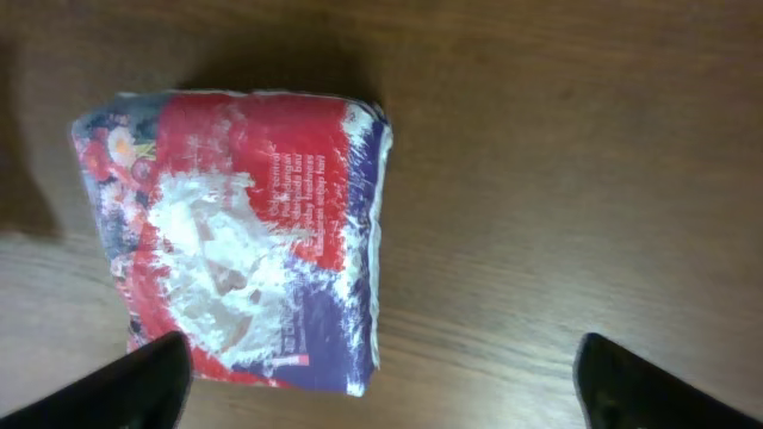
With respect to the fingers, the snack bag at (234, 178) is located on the left.
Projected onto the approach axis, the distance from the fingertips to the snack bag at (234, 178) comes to 66 millimeters.
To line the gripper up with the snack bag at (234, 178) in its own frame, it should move 54 millimeters left and 23 millimeters up.
